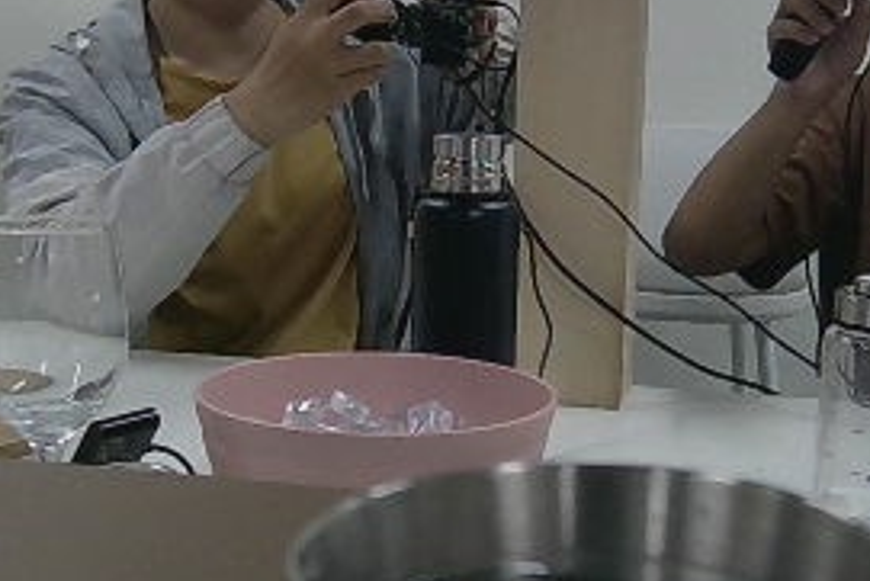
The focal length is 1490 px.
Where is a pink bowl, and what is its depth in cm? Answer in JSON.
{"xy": [418, 377], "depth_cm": 88.8}
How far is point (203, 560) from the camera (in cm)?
51.7
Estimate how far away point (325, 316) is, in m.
1.483
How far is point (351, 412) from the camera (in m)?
0.843
